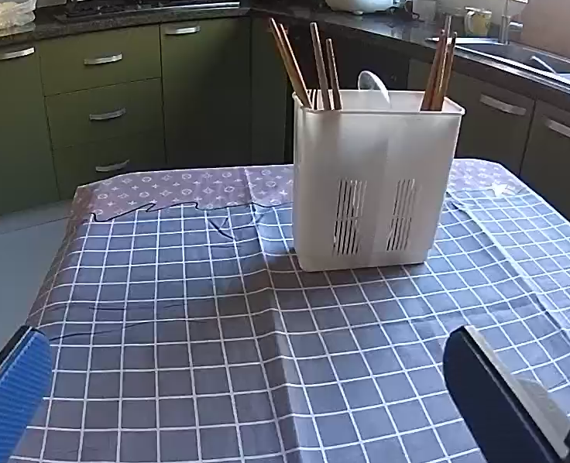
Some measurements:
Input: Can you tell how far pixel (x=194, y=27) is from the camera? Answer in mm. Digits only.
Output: 1730
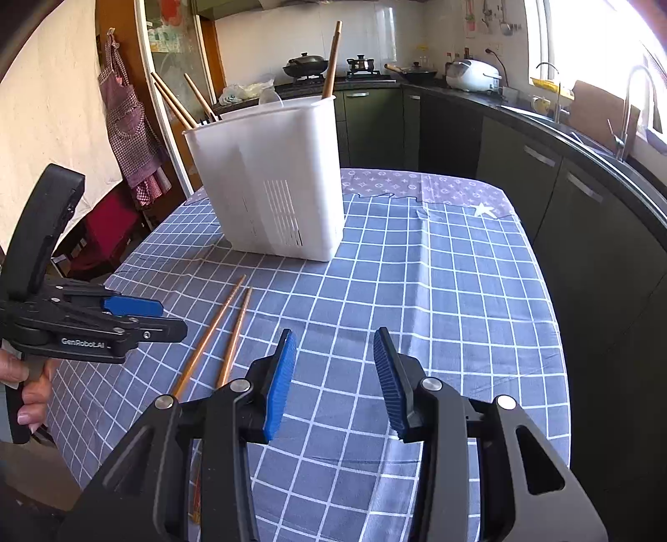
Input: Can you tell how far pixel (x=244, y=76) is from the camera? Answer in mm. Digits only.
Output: 1525
